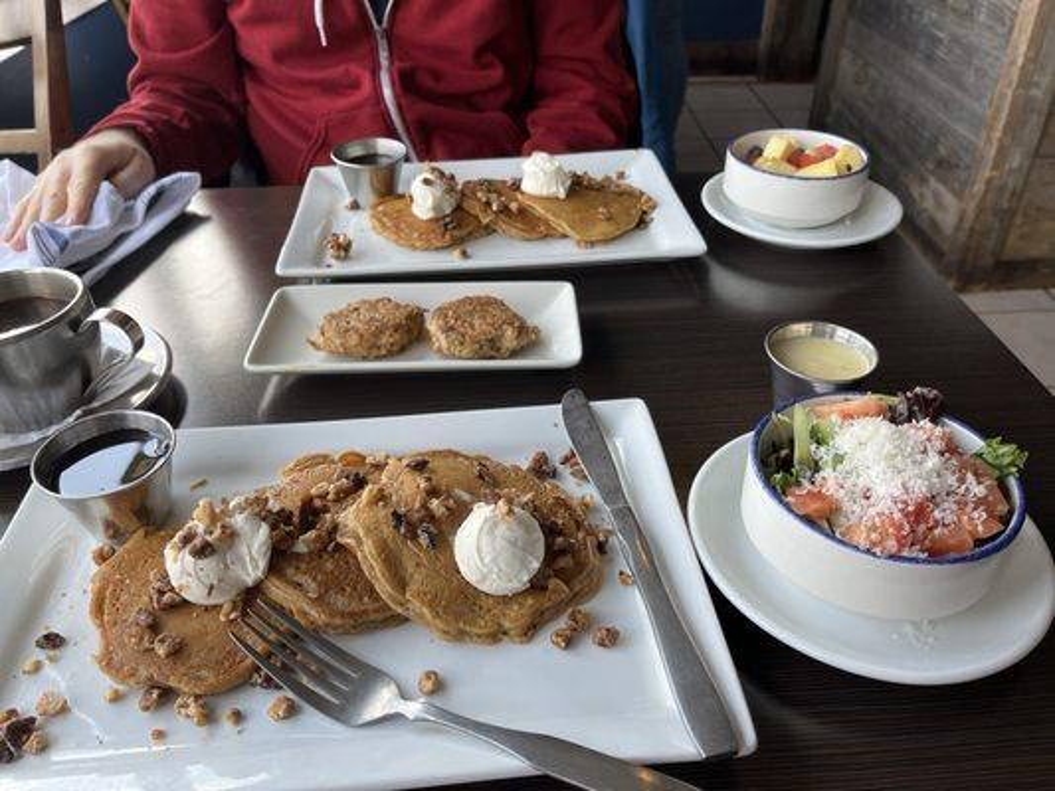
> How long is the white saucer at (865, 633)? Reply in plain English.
Looks like 15.9cm.
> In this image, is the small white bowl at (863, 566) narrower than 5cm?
no
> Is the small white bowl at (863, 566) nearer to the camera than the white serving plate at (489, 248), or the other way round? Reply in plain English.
Should be the small white bowl.
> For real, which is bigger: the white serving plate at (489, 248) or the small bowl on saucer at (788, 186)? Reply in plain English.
The white serving plate is bigger.
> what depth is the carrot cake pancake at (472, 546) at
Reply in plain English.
56.4cm.
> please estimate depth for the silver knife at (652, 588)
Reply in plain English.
I'd say 56.7cm.
